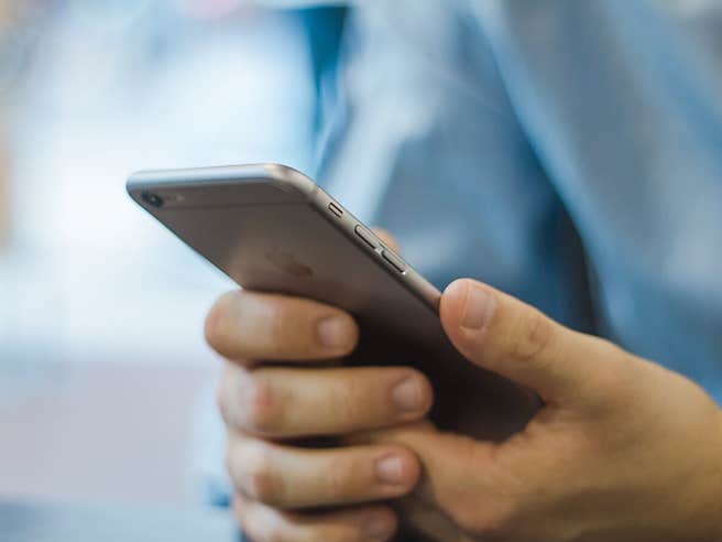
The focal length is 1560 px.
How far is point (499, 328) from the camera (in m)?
0.378
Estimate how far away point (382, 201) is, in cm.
52.8
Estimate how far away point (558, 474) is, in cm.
40.5
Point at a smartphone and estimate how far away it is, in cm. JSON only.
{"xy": [331, 272], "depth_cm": 39.1}
